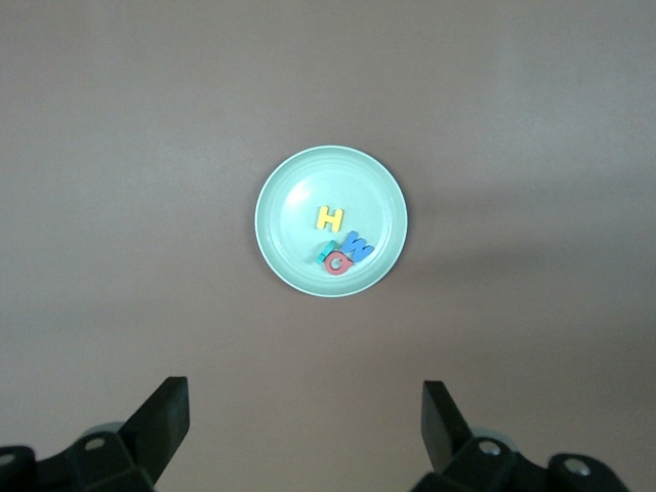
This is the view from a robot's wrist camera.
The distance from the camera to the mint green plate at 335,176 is 53.1 cm.
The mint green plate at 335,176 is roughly 19.9 cm across.
